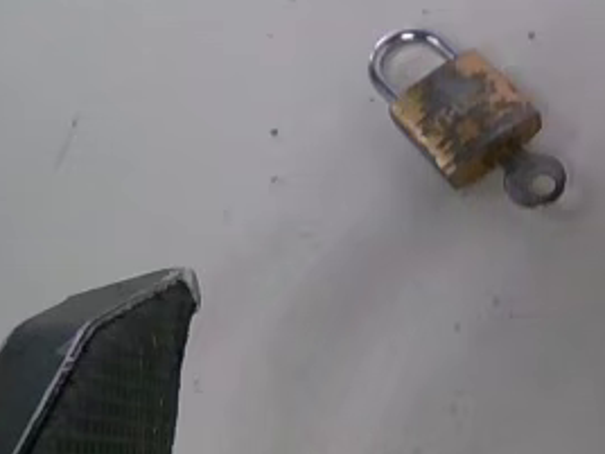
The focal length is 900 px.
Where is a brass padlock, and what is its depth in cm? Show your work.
Location: (461, 111)
Opposite edges: (424, 158), (511, 82)
Size in the image = √((511 − 424)² + (158 − 82)²) = 116 px
Actual size ≈ 2.3 cm
Depth = focal length × actual size / size in the image = 900 × 2.3 / 116 = 17.8 cm
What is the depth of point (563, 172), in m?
0.176
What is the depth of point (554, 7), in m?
0.195
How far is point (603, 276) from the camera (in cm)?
16.4
